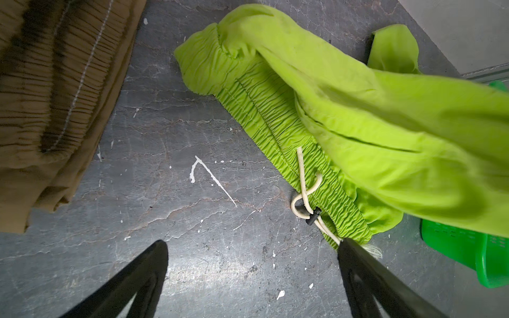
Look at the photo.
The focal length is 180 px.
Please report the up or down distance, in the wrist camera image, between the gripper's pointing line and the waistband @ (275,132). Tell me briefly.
Just 16 mm up.

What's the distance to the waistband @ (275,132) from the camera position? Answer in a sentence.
It's 201 mm away.

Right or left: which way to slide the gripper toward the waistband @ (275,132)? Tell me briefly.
From what I can see, right.

